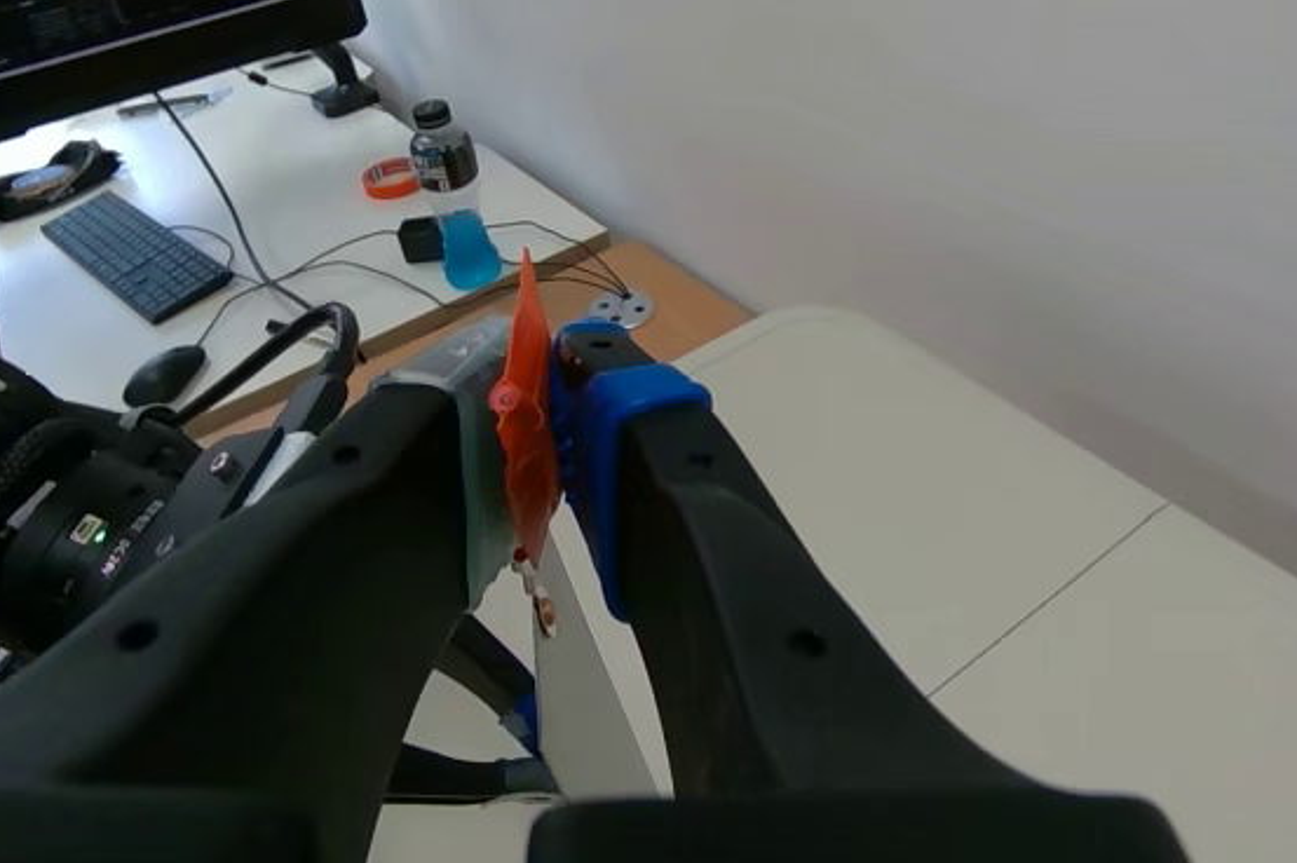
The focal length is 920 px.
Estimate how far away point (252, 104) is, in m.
1.637
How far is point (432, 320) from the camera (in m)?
1.069
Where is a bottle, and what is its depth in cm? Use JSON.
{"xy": [446, 162], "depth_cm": 100.0}
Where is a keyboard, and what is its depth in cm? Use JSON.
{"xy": [144, 261], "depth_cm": 121.0}
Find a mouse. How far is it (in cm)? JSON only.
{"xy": [160, 383], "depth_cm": 98.5}
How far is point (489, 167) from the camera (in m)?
1.342
